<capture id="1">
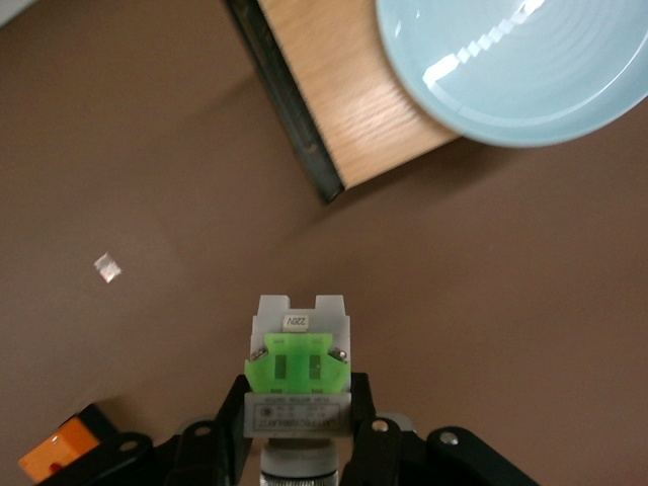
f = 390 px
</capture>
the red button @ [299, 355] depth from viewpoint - 0.132 meters
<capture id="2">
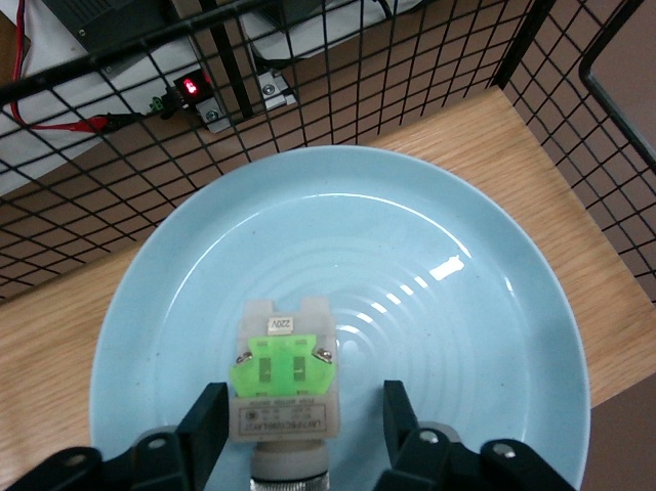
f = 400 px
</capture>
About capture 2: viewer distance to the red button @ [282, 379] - 0.136 meters
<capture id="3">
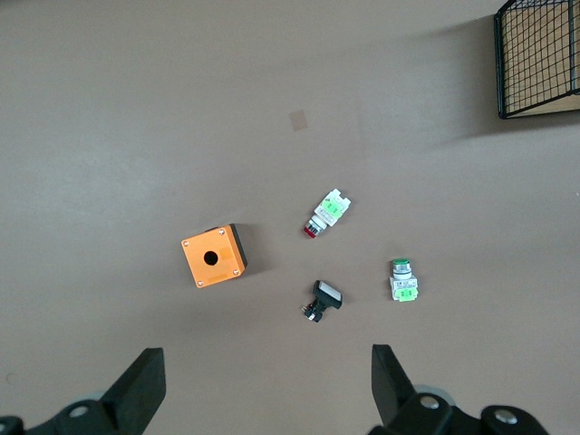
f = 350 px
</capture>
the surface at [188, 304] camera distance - 0.599 meters
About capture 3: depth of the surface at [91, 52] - 0.558 meters
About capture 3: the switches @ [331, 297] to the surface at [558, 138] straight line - 0.433 meters
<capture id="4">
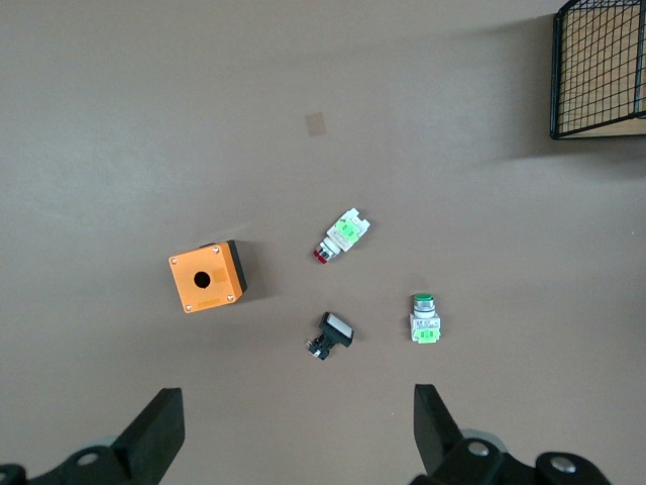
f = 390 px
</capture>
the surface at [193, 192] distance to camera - 0.547 meters
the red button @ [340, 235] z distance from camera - 0.519 meters
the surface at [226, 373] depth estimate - 0.585 meters
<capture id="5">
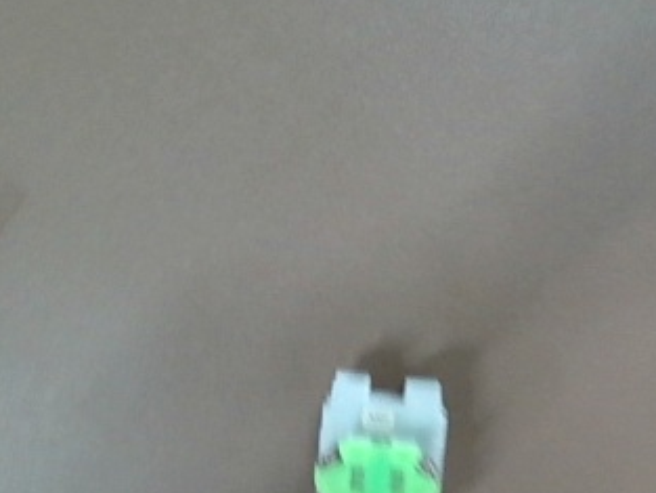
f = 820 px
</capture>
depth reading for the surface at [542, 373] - 0.248 meters
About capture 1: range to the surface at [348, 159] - 0.273 meters
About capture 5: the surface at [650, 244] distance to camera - 0.239 meters
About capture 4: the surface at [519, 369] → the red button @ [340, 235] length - 0.327 meters
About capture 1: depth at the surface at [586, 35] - 0.240 meters
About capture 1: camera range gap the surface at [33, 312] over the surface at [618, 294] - 0.076 meters
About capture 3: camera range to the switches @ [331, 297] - 0.554 meters
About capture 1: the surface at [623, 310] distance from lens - 0.434 meters
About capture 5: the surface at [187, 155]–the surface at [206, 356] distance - 0.061 meters
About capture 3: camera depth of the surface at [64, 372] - 0.625 meters
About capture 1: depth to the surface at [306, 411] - 0.127 meters
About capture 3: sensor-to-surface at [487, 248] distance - 0.565 meters
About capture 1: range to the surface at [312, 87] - 0.264 meters
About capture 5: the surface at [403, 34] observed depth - 0.240 meters
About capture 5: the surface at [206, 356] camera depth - 0.259 meters
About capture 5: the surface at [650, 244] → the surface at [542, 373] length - 0.052 meters
